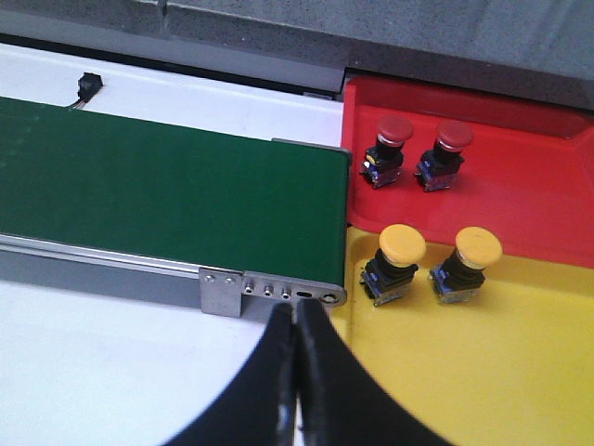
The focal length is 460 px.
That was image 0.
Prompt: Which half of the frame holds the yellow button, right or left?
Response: right

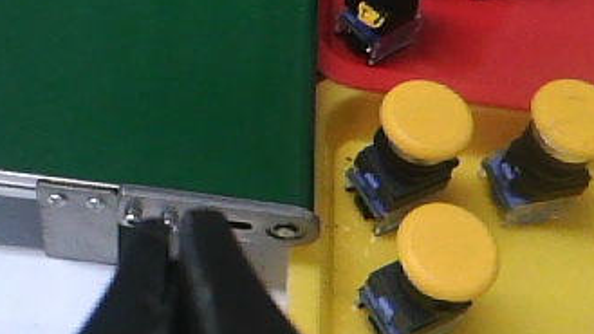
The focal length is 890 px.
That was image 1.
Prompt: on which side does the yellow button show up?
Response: right

